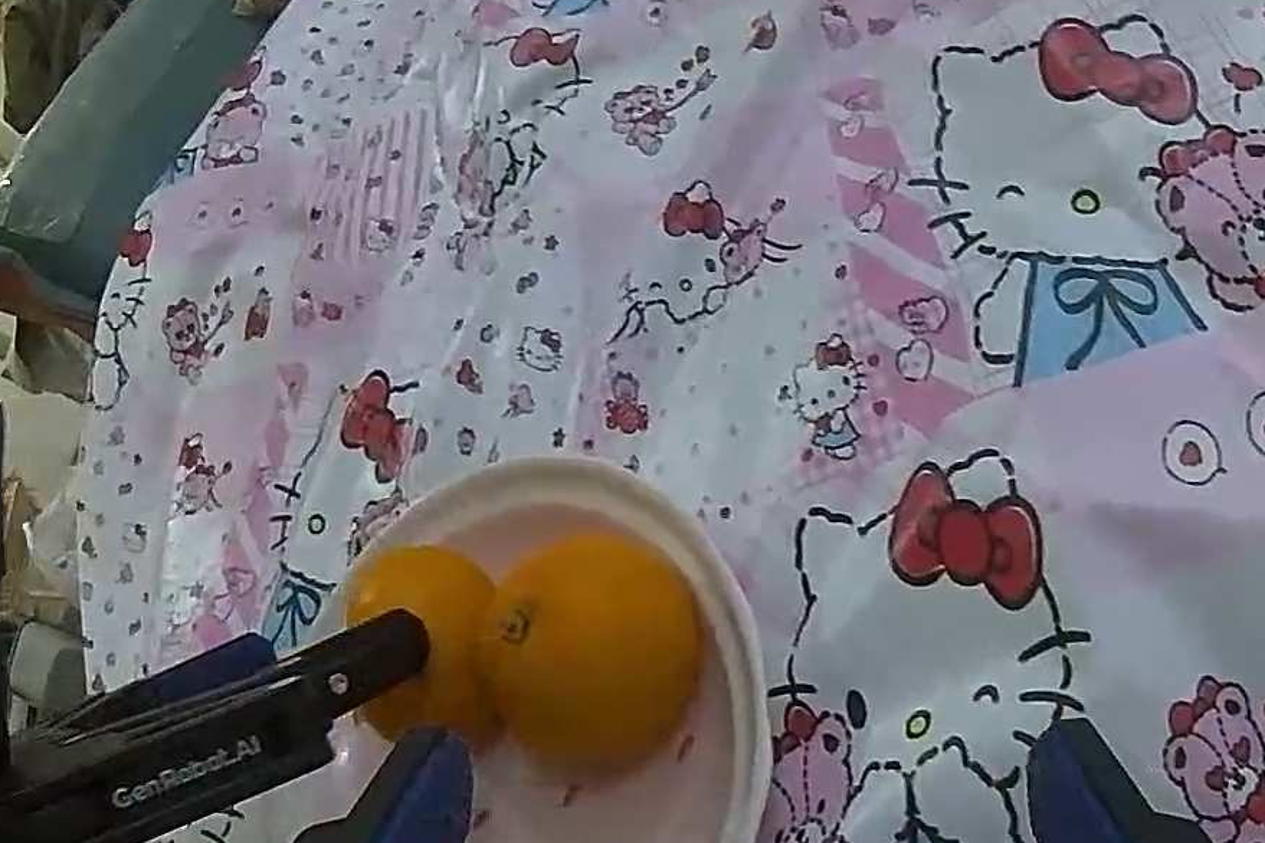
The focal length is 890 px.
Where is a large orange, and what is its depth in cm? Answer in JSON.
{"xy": [587, 652], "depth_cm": 21.9}
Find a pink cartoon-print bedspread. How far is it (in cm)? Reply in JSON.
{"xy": [1228, 179], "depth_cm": 20.5}
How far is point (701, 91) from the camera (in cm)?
35.6
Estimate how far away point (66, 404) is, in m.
2.114
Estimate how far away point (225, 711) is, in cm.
16.0
